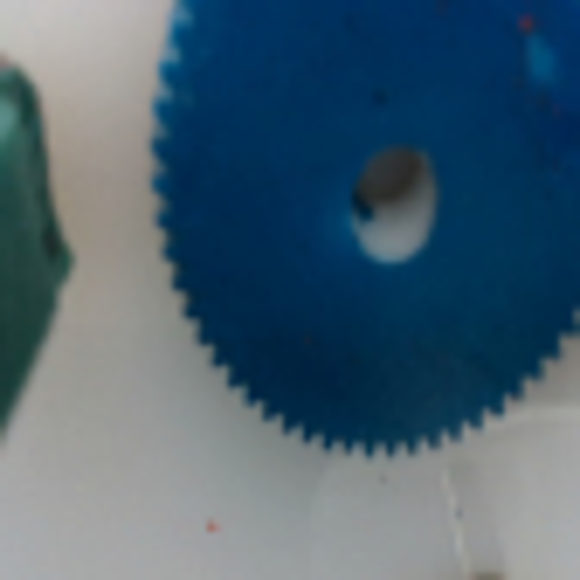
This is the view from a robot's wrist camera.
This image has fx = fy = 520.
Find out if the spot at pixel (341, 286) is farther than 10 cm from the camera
Yes.

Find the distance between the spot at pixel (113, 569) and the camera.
Roughly 33.2 cm.

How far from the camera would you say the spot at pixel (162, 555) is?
Roughly 32.1 cm.

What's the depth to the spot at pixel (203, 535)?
Roughly 31.1 cm.

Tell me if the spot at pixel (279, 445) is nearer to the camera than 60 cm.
Yes.

